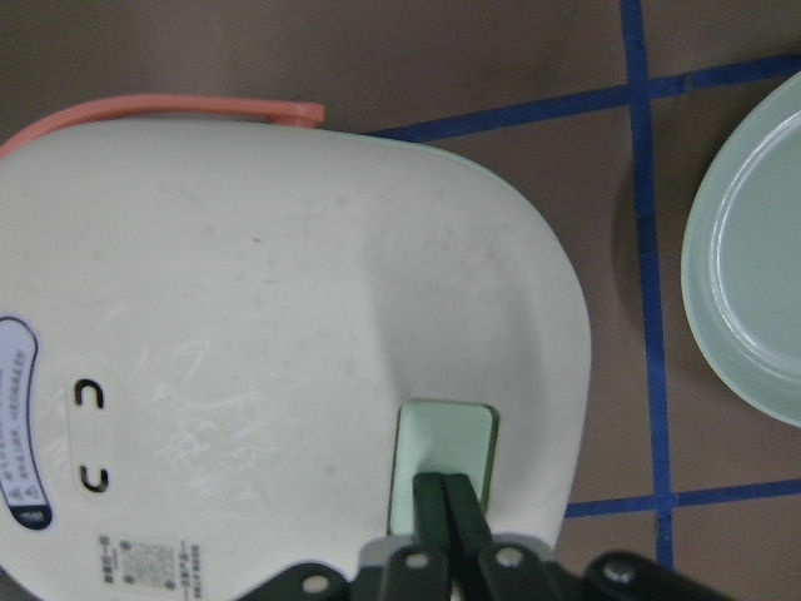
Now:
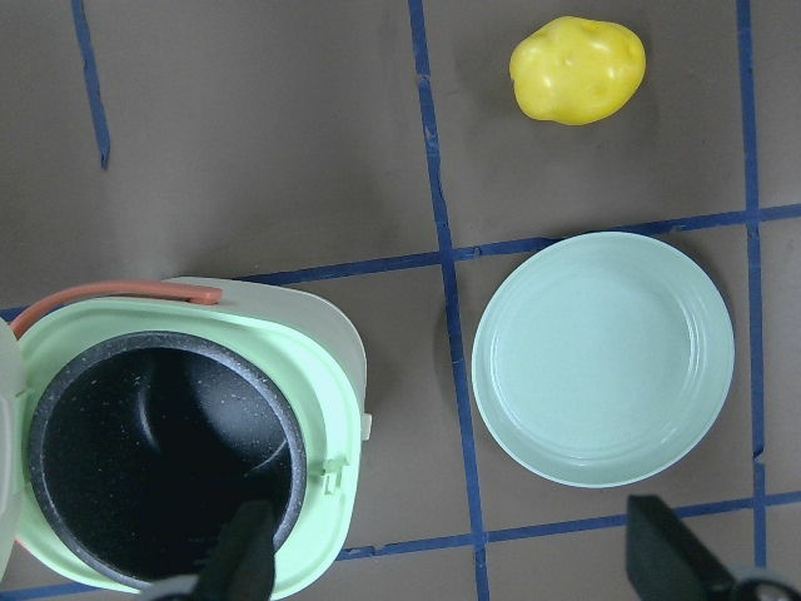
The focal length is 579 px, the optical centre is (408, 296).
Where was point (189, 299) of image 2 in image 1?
[272, 114]
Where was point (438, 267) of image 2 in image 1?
[625, 110]
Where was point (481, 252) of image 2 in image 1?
[694, 82]
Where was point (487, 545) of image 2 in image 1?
[675, 510]
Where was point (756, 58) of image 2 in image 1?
out of view
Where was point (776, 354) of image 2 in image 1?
out of view
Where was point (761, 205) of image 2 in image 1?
out of view
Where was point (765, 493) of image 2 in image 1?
out of view
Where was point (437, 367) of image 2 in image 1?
[616, 264]
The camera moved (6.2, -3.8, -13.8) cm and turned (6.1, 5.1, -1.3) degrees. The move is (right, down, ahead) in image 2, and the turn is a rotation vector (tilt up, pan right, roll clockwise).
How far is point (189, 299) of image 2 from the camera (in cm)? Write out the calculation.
Match in image 1: (272, 114)
Lens distortion: small
Corrected for the turn = (272, 114) rotated by (-6.1, -5.1, 1.3) degrees = (224, 173)
Shift in y = 173 - 299 = -126 px
Pixels from centre = 173 - 296 = -123 px
Depth = (focal length * move down - pixels from centre * move ahead) / shift = (579 * (-3.8) - (-123) * (-13.8)) / (-126) = (-2200.2 - 1697.4) / (-126) = -3897.6 / (-126) = 30.9 cm
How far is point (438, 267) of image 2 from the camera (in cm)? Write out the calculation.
Match in image 1: (625, 110)
Lens distortion: small
Corrected for the turn = (625, 110) rotated by (-6.1, -5.1, 1.3) degrees = (566, 184)
Shift in x = 566 - 438 = 128 px
Pixels from centre = 566 - 408 = 158 px
Depth = (focal length * move right - pixels from centre * move ahead) / shift = (579 * 6.2 - 158 * (-13.8)) / 128 = (3589.8 - (-2180.4)) / 128 = 5770.2 / 128 = 45.1 cm
